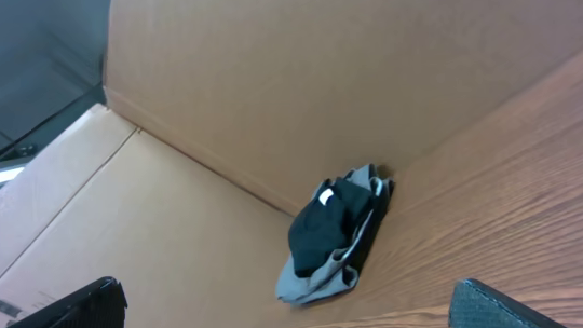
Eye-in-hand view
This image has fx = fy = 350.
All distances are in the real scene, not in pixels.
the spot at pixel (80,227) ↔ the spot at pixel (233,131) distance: 52.0 cm
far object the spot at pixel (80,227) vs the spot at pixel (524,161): The spot at pixel (80,227)
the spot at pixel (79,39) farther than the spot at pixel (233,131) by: 177.5 cm
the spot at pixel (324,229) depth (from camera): 69.6 cm
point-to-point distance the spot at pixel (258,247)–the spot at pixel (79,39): 256.7 cm
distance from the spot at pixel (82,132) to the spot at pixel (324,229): 84.1 cm
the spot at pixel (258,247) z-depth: 110.6 cm
